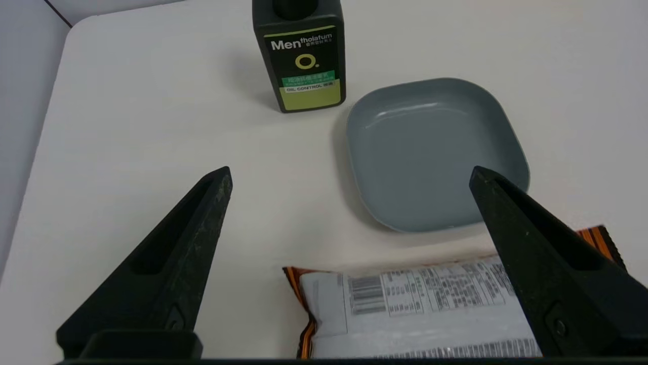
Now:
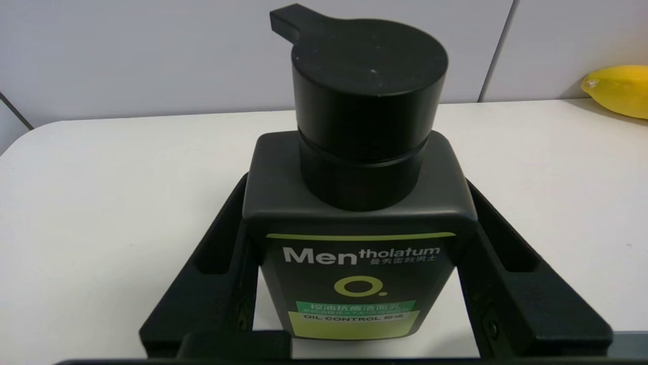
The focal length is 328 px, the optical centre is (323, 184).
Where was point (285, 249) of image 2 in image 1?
[272, 42]
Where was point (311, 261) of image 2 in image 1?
[283, 48]
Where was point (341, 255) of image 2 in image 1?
[294, 42]
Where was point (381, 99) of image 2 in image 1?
out of view
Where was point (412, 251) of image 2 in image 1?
[321, 37]
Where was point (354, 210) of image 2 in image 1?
[296, 21]
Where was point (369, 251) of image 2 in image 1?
[304, 38]
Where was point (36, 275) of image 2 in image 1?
[137, 108]
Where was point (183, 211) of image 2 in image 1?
[209, 64]
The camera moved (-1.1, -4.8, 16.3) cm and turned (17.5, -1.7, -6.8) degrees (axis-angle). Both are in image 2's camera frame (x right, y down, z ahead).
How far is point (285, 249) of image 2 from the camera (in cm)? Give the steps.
In image 1: (272, 42)
Lens distortion: small
Without the rotation = (272, 42) rotated by (-17.5, 1.7, 6.8) degrees = (296, 146)
Parallax in y = 146 - 249 = -103 px
Pixels from centre = 146 - 184 = -38 px
Depth = (focal length * move down - pixels from centre * move ahead) / parallax = (328 * (-4.8) - (-38) * 16.3) / (-103) = (-1574.4 - (-619.4)) / (-103) = -955 / (-103) = 9.3 cm
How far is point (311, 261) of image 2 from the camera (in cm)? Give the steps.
In image 1: (283, 48)
Lens distortion: small
Without the rotation = (283, 48) rotated by (-17.5, 1.7, 6.8) degrees = (305, 152)
Parallax in y = 152 - 261 = -109 px
Pixels from centre = 152 - 184 = -32 px
Depth = (focal length * move down - pixels from centre * move ahead) / parallax = (328 * (-4.8) - (-32) * 16.3) / (-109) = (-1574.4 - (-521.6)) / (-109) = -1052.8 / (-109) = 9.7 cm
